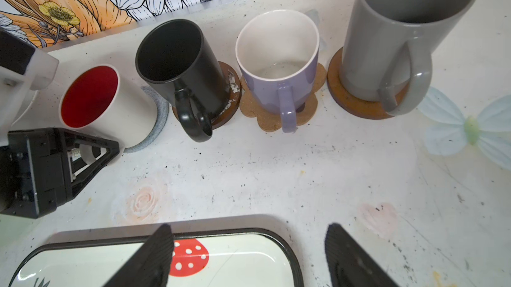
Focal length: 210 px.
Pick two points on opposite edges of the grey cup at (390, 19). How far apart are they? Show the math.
True size ~ 7.3 cm
Edges: (355, 1), (438, 44)
Size in pixels = sqrt((438 - 355)**2 + (44 - 1)**2) = 93 px
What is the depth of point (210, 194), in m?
0.27
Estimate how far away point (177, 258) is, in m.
0.24
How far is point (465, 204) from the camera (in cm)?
20.6
